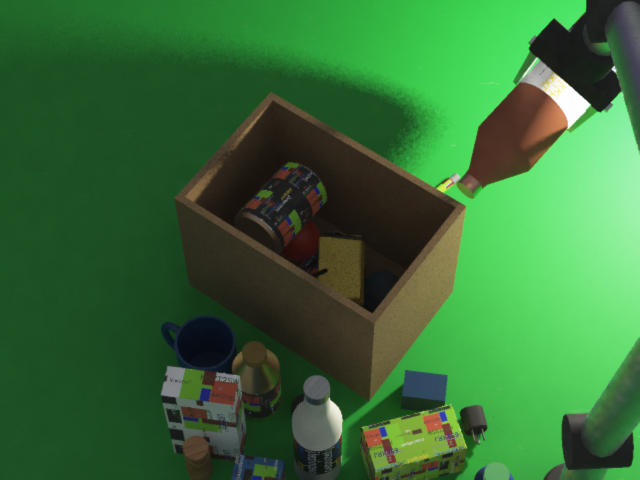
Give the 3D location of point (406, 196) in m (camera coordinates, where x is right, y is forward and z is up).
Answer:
(0.110, 1.790, 0.055)

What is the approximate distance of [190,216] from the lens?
175.5cm

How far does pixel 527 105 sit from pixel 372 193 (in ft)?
0.751

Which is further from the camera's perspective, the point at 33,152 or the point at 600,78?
the point at 33,152

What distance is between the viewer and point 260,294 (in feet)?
5.911

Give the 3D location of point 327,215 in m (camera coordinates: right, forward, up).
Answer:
(0.010, 1.965, 0.034)

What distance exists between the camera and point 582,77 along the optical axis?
1.635 meters

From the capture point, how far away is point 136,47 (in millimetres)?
2143

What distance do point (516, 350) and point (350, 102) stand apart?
1.517ft

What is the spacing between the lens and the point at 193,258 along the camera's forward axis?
185.2cm

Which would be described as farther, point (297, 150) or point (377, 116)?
point (377, 116)

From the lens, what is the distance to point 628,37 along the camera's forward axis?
4.707 feet

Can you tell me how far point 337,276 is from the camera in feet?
5.989

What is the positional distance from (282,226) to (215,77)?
1.374ft

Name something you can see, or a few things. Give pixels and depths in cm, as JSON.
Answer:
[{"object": "charger", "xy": [474, 422], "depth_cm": 179.6}, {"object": "cylinder", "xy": [197, 458], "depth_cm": 172.1}]

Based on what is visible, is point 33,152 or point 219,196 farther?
point 33,152

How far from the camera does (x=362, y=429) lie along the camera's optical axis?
68.63 inches

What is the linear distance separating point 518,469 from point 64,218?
71.8 cm
